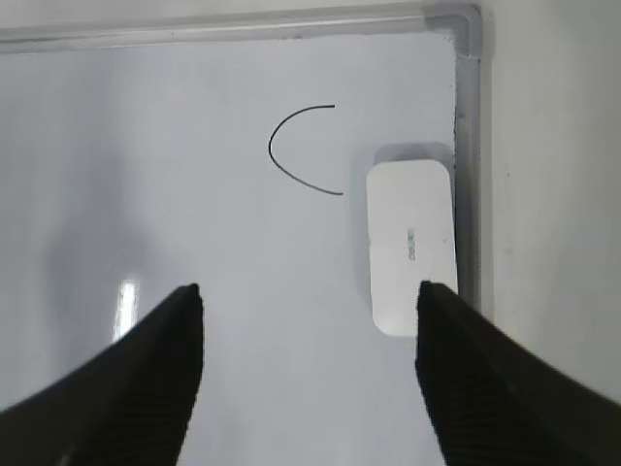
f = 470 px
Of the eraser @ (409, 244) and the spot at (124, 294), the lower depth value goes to the eraser @ (409, 244).
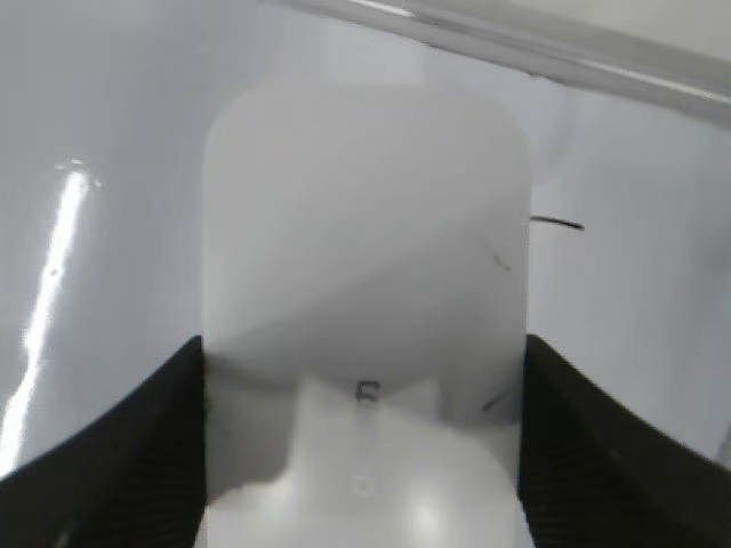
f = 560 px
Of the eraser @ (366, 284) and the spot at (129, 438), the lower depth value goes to the spot at (129, 438).
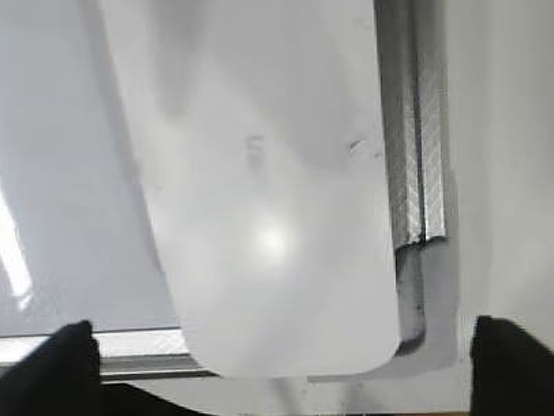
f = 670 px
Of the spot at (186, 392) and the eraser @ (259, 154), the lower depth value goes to the eraser @ (259, 154).
